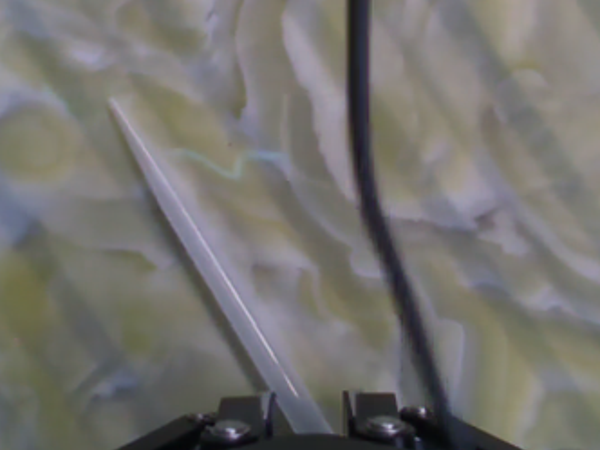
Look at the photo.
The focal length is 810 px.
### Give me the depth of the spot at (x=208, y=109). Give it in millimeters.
270 mm

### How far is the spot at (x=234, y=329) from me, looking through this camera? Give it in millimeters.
275 mm

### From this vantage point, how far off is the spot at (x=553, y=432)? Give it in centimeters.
27.2 cm

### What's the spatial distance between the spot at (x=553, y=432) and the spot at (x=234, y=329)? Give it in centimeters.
11.1 cm

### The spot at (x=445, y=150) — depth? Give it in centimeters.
26.7 cm

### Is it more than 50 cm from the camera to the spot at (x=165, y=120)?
no

